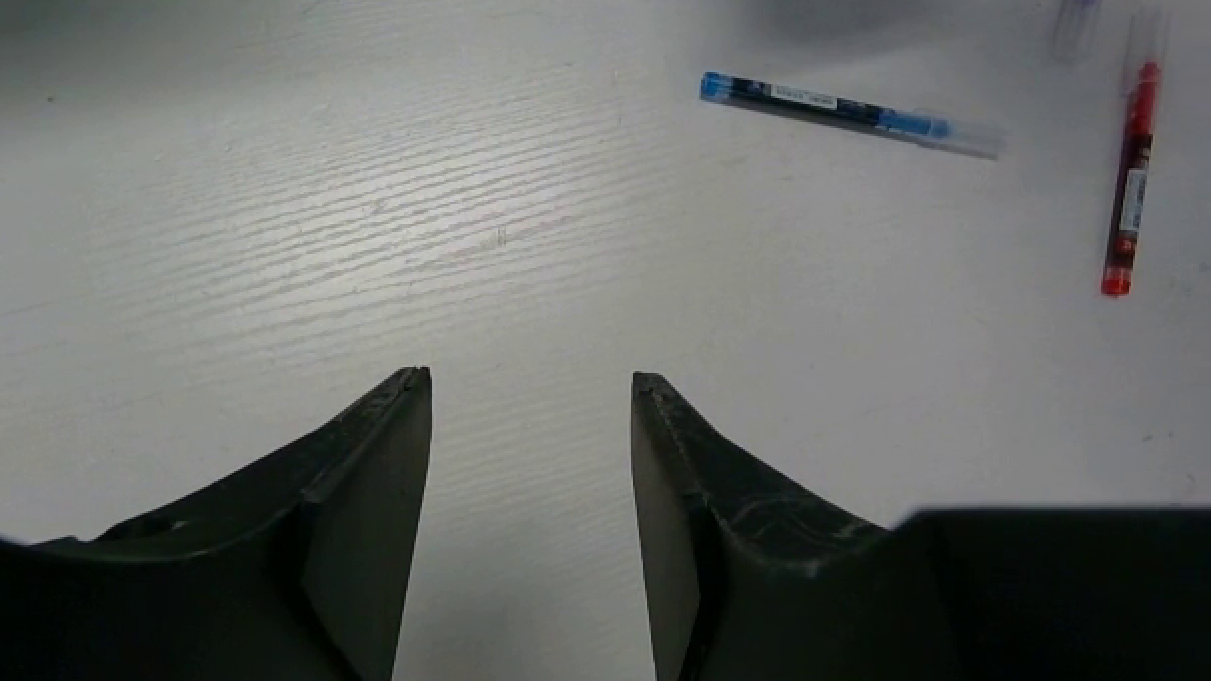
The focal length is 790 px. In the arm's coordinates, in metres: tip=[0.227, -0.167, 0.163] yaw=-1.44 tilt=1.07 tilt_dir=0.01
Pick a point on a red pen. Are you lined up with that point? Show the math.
Red pen: pixel (1145, 49)
Going straight down, the gripper lands at: (459, 413)
Error right in the picture ≈ 0.323 m
Error up in the picture ≈ 0.173 m
Picture right, in the arm's axes = (cos(yaw), sin(yaw)) = (cos(-1.44), sin(-1.44)) = (0.130, -0.991)
Picture up, in the arm's axes = (-sin(yaw), cos(yaw)) = (0.991, 0.130)
Move = error right × picture right + error up × picture up = 0.323 × (0.130, -0.991) + 0.173 × (0.991, 0.130) = (0.213, -0.298) m
Target = tip + move = (0.227, -0.167) + (0.213, -0.298) = (0.440, -0.465) m
Length of the move = √(0.213² + (-0.298)²) = 0.366 m
Lined up (within 0.02 m)? 0.366 ≥ 0.02, so no
